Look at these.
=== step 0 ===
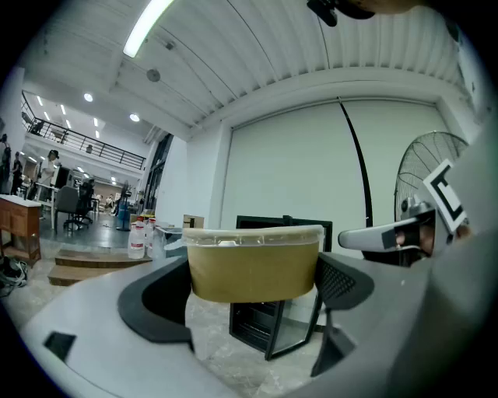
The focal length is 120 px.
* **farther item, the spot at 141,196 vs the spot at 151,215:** The spot at 141,196.
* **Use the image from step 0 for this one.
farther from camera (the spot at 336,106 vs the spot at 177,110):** The spot at 177,110.
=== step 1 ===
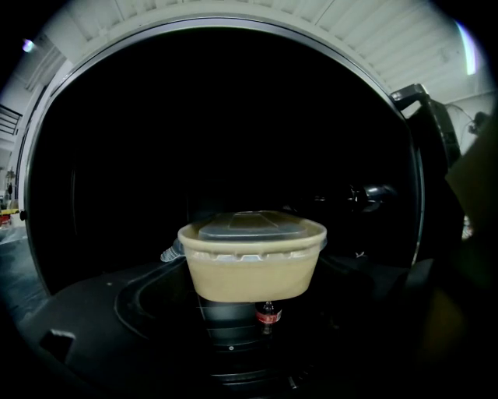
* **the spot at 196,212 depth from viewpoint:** 1.0 feet.
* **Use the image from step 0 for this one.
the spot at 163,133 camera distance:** 13.3 feet.
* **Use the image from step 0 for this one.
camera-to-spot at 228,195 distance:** 5.5 feet.
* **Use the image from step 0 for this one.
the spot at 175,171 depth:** 7.6 feet.
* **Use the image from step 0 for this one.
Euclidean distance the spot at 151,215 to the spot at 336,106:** 14.3 feet.
